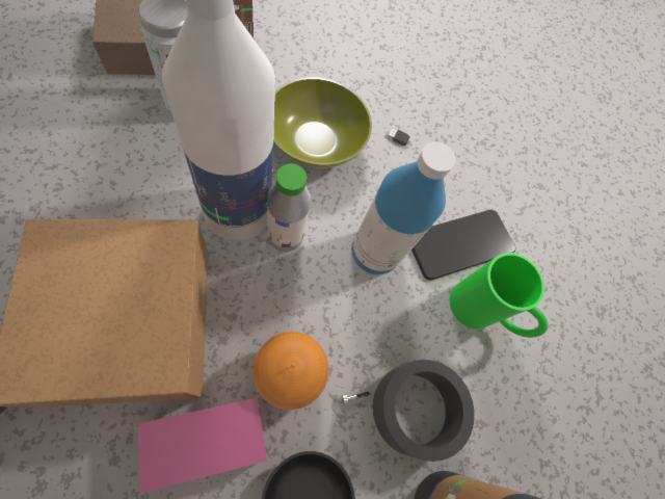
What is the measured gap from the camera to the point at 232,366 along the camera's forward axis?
0.467 metres

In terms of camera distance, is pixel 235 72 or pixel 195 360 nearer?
pixel 235 72

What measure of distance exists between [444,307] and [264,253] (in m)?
0.244

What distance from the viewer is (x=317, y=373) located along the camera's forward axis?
1.352 ft

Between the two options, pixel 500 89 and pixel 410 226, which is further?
pixel 500 89

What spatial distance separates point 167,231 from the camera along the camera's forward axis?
0.417 meters

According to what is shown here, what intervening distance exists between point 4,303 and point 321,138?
43.9cm

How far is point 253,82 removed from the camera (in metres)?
0.308

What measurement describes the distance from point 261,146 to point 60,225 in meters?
0.218

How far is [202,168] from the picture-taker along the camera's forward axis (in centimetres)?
38.1

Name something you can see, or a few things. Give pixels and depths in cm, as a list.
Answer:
- mug [510, 285]: 50.5 cm
- block [200, 444]: 39.7 cm
- bottle [223, 116]: 31.1 cm

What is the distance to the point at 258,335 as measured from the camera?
48.4 cm

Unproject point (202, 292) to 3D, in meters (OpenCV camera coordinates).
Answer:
(-0.145, 0.048, 0.455)

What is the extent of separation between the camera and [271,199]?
0.433m

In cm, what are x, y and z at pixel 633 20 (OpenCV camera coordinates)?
(61.2, -46.6, 83.1)

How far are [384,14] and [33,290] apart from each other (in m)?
0.684

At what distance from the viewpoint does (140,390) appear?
1.176 feet

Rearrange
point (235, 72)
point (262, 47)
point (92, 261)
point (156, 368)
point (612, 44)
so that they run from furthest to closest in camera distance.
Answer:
point (612, 44), point (262, 47), point (92, 261), point (156, 368), point (235, 72)
